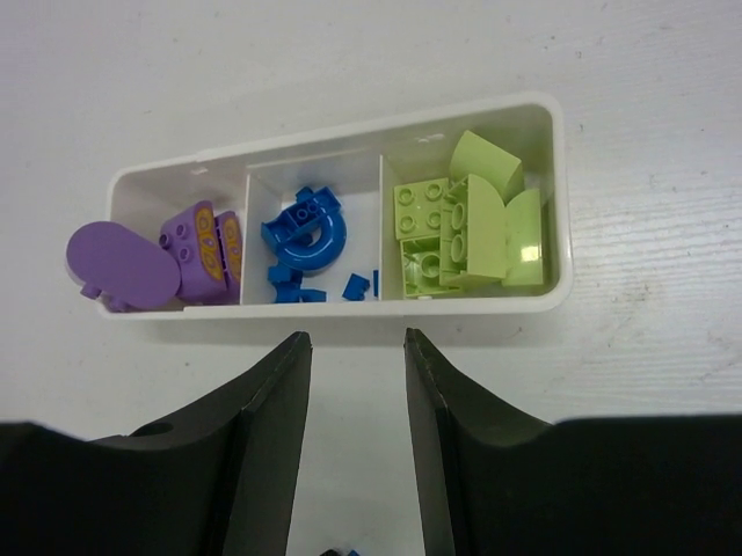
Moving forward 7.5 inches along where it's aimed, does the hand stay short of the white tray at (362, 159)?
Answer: No
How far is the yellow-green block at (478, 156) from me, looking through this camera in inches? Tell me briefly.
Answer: Estimated at 8.6 inches.
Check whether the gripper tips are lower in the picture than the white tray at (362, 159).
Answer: Yes.
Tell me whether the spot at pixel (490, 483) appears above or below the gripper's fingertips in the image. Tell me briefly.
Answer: In the image, the spot at pixel (490, 483) is below the gripper's fingertips.
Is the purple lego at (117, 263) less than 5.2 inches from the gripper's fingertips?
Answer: No
